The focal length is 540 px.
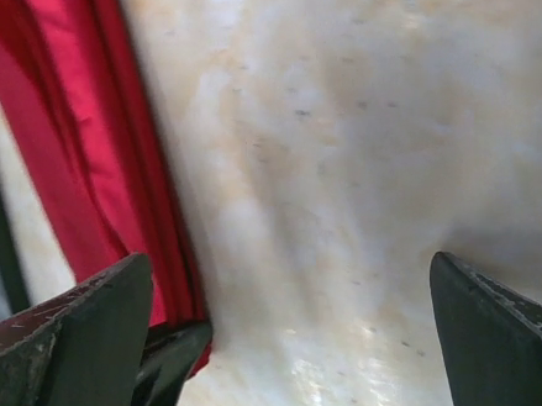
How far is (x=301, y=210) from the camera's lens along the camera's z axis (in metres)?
0.18

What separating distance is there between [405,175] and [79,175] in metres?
0.19

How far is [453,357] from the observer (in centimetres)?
12.8

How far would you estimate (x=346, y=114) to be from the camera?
15.2 centimetres

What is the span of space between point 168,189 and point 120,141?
0.03m

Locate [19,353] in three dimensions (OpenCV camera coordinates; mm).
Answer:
(-37, 22, 82)

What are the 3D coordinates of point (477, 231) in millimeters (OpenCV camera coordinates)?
(54, 7, 135)

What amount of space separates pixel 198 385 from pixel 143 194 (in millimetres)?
137

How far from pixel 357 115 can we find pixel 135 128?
11.3 centimetres

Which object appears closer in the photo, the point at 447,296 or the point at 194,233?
the point at 447,296

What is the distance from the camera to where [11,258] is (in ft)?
1.65

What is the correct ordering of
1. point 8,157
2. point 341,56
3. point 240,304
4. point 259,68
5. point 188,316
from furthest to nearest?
point 8,157
point 188,316
point 240,304
point 259,68
point 341,56

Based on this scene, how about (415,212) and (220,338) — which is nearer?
(415,212)

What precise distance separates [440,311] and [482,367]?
34 mm

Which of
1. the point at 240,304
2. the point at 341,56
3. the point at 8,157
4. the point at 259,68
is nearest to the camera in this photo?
the point at 341,56

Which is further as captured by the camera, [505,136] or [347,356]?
[347,356]

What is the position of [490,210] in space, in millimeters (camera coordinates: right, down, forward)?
(55, 2, 130)

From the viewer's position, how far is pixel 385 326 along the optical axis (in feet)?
0.58

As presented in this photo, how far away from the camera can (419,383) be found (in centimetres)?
17.7

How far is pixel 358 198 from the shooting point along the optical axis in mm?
162

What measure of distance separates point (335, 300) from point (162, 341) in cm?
9.3

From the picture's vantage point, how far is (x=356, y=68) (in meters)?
0.14

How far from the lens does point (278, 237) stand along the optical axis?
0.658ft
